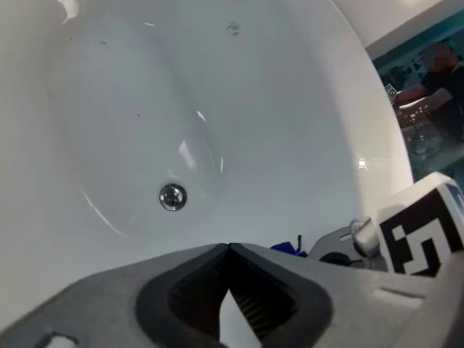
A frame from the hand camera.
The width of the drain located at (170, 196) is 7.0cm.
The drain located at (170, 196) lies at roughly 37.4cm from the camera.
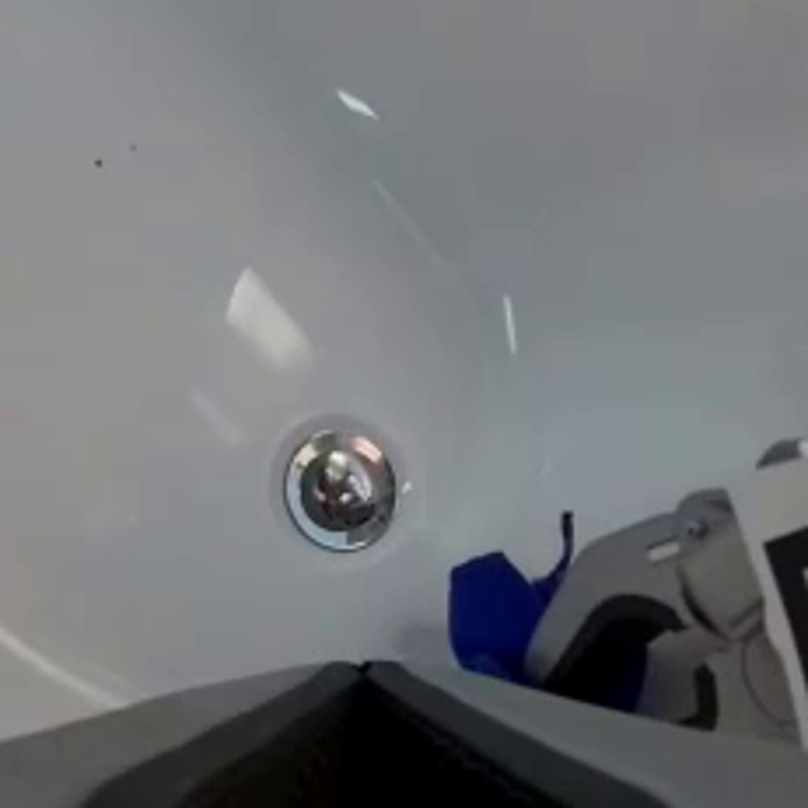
The drain located at (337, 487) lies at roughly 35.6cm from the camera.
